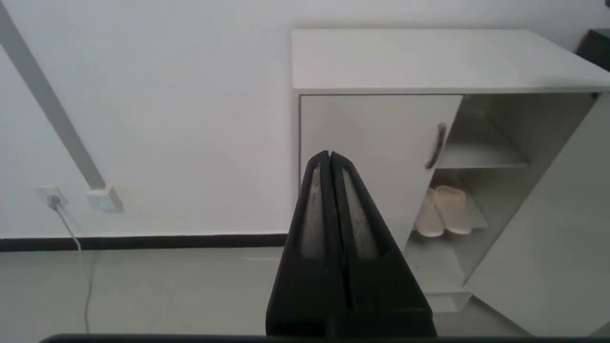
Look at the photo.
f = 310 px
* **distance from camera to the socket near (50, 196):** 0.856 meters
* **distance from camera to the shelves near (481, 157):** 0.617 meters
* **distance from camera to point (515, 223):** 0.630 meters
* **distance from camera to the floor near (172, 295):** 0.927 meters
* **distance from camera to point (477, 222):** 0.741 meters
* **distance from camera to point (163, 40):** 0.603 meters
